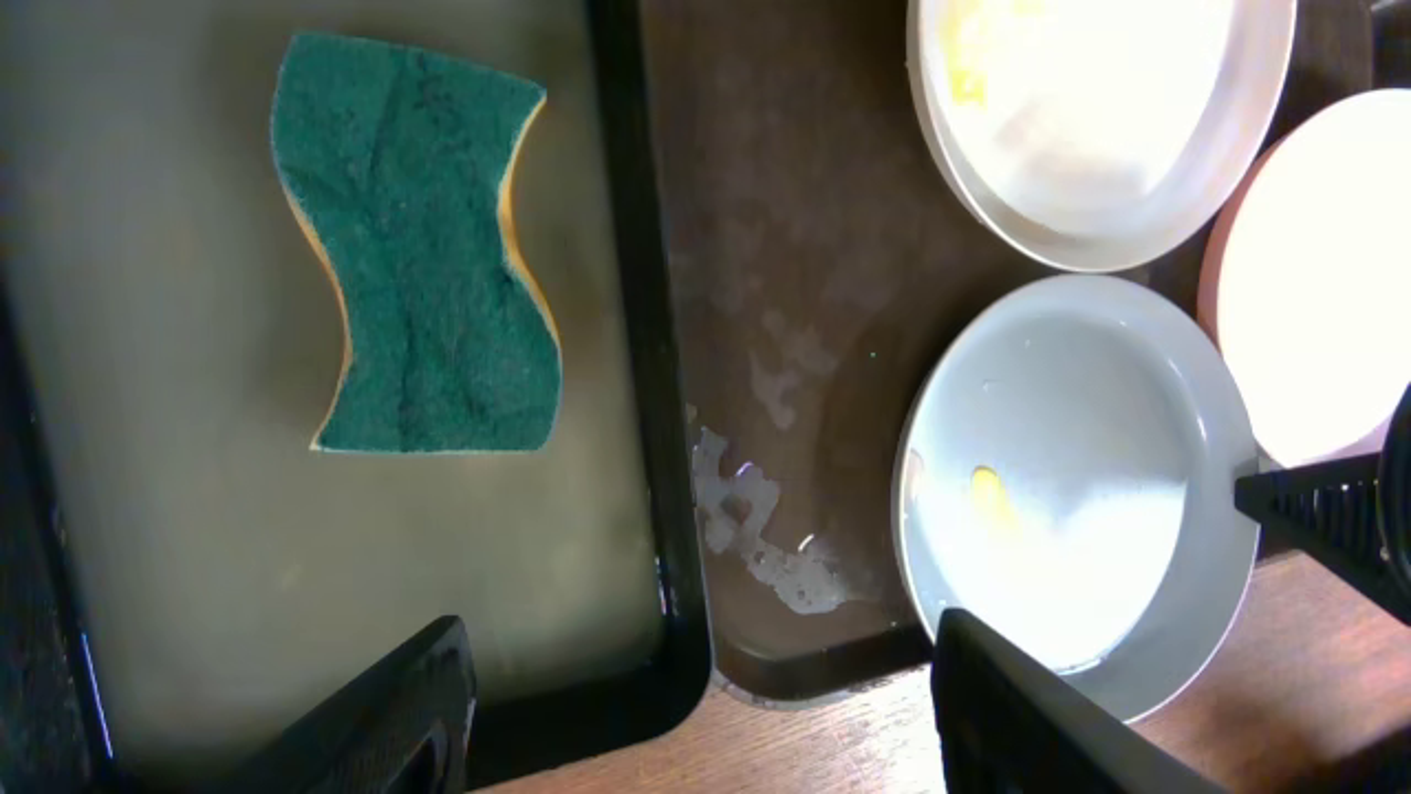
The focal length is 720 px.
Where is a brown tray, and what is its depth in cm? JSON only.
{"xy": [841, 265], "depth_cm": 27.8}
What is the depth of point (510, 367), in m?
0.21
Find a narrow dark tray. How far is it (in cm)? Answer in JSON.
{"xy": [541, 731], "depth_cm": 24.1}
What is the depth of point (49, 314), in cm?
20.0
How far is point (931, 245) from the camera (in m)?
0.29
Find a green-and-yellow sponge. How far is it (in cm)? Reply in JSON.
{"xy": [400, 122], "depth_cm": 19.9}
